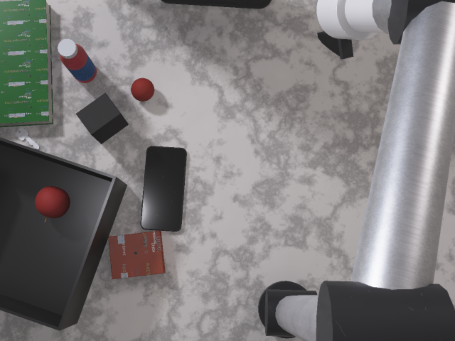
Tell me the distance between the spot at (225, 336) and the box at (136, 254).
(a) 213 mm (b) 26 mm (c) 106 mm (d) 53 mm
Answer: a
What is the distance between the spot at (227, 116) and the phone at (163, 188), measured point to point?
(a) 70 mm (b) 112 mm (c) 179 mm (d) 285 mm
Answer: c
Depth to the ball at (142, 89), please.
(a) 1134 mm (b) 674 mm
Answer: a
